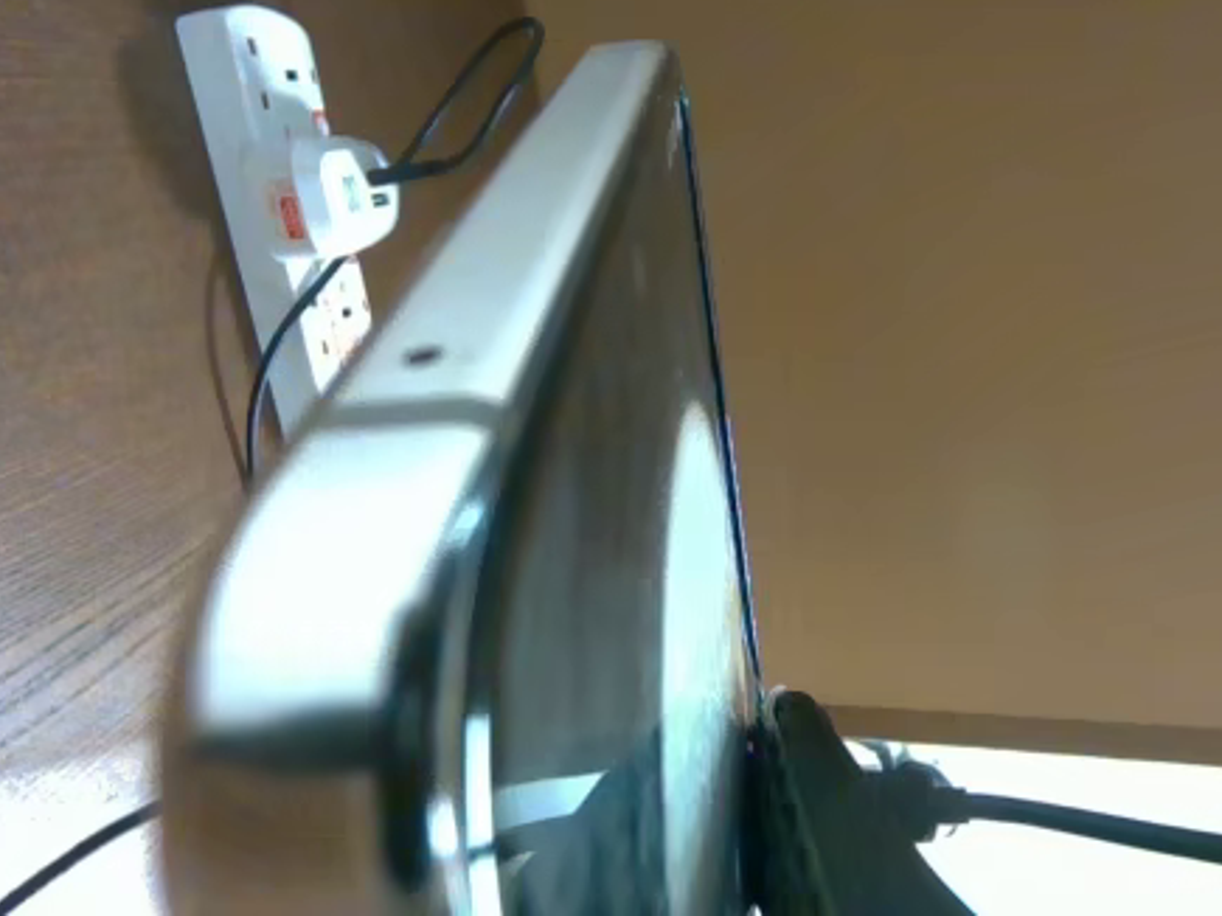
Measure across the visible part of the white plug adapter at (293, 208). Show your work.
Physical size ≈ 6.5 cm
Endpoints: (229, 225), (373, 188)
Size in pixels = √((373 − 229)² + (225 − 188)²) = 149 px
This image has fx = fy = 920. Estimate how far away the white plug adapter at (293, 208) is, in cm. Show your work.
Depth = focal length × physical size ÷ size in pixels = 920 × 6.5 ÷ 149 = 40.1 cm
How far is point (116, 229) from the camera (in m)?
0.341
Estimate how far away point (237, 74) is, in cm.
38.1
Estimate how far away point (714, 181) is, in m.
0.744
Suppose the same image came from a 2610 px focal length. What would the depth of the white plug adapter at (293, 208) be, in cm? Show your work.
Depth = focal length × physical size ÷ size in pixels = 2610 × 6.5 ÷ 149 = 113.9 cm
